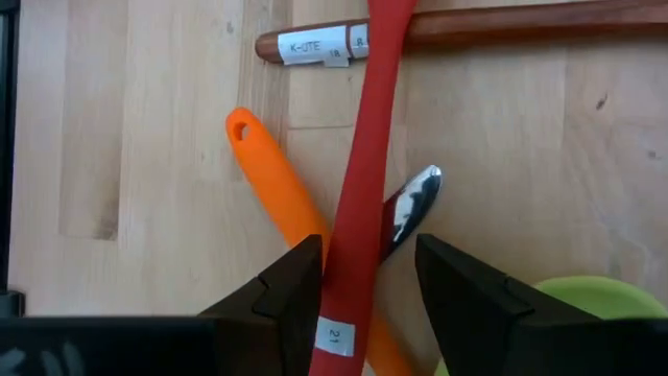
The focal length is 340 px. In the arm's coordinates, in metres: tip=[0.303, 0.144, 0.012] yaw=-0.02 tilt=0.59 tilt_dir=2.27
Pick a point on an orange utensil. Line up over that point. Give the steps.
Orange utensil: pixel (273, 179)
Going straight down, the gripper lands at: (368, 248)
Gap right in the picture ≈ -0.039 m
Gap up in the picture ≈ 0.025 m
Picture right, in the arm's axes = (cos(yaw), sin(yaw)) = (cos(-0.02), sin(-0.02)) = (1.000, -0.020)
Picture up, in the arm's axes = (-sin(yaw), cos(yaw)) = (0.020, 1.000)
Move = gap right * picture right + gap up * picture up = -0.039 * (1.000, -0.020) + 0.025 * (0.020, 1.000) = (-0.038, 0.026) m
Target = tip + move = (0.303, 0.144) + (-0.038, 0.026) = (0.265, 0.170) m
Length of the move = sqrt((-0.038)^2 + 0.026^2) = 0.046 m
Lined up already (within 0.02 m)? 0.046 >= 0.02, so no
